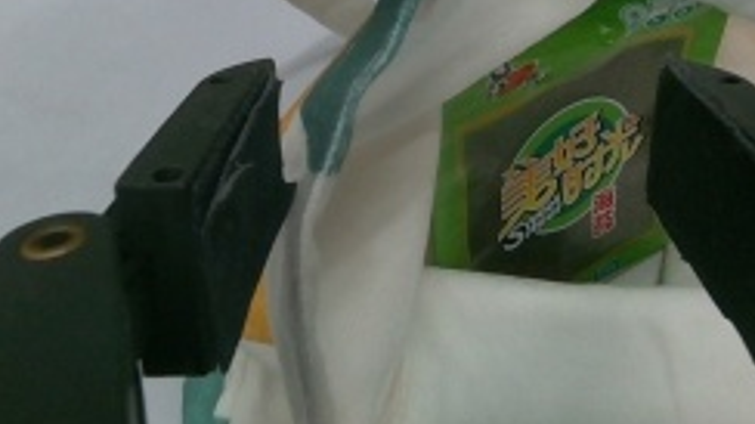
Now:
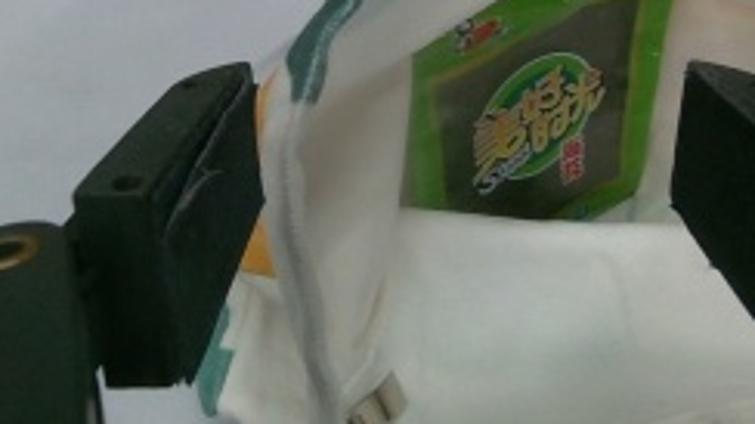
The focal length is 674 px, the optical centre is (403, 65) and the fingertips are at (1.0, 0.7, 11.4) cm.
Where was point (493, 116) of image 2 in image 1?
[523, 166]
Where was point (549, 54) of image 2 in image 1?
[585, 99]
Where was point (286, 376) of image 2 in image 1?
out of view
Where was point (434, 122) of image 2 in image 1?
[461, 174]
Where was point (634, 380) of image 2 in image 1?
out of view
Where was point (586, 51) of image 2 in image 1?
[624, 95]
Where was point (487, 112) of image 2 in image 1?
[517, 162]
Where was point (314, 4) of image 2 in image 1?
[325, 37]
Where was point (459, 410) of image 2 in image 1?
out of view
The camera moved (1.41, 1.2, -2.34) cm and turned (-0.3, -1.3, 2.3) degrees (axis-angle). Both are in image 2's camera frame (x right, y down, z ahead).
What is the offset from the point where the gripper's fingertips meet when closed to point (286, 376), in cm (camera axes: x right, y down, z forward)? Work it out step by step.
Match in image 1: out of view, so can't triangulate
Depth: about 23.1 cm
Right of the camera = (x - centre x) * depth / focal length = (286 - 403) * 23.1 / 674 = -4.0 cm
Down from the camera = (y - centre y) * depth / focal length = (376 - 65) * 23.1 / 674 = 10.7 cm
From the fingertips = (right, down, depth) - fingertips = (-4.0, 10.7, 23.1) - (1.0, 0.7, 11.4) = (-5.0, 10.0, 11.7) cm
Between the fingers? no
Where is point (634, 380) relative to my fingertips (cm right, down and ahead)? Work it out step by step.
Match in image 1: out of view, so can't triangulate
Depth: about 21.5 cm
Right of the camera = (x - centre x) * depth / focal length = (634 - 403) * 21.5 / 674 = 7.4 cm
Down from the camera = (y - centre y) * depth / focal length = (380 - 65) * 21.5 / 674 = 10.0 cm
From the fingertips = (right, down, depth) - fingertips = (7.4, 10.0, 21.5) - (1.0, 0.7, 11.4) = (6.4, 9.3, 10.1) cm
Between the fingers? no
